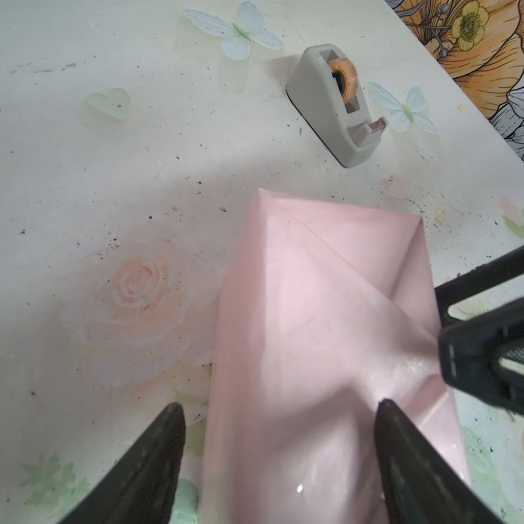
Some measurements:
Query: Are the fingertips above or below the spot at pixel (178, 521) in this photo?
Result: above
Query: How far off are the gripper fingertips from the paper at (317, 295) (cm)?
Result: about 4.1 cm
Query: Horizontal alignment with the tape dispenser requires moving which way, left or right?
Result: right
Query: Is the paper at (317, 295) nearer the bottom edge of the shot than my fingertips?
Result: no
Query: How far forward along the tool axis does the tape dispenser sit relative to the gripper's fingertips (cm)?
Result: about 27.6 cm
